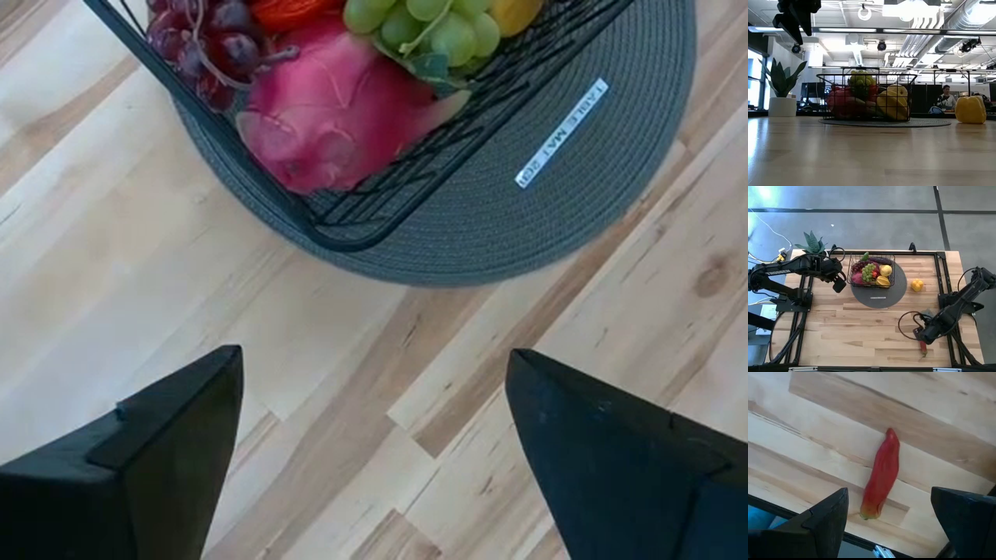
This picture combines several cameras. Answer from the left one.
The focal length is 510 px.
The planar move that aligns the end effector with the pink dragon fruit at [337, 116] is 1.2 centimetres to the left and 4.9 centimetres up.
To be level with the pink dragon fruit at [337, 116], the gripper must still advance 15.9 centimetres.
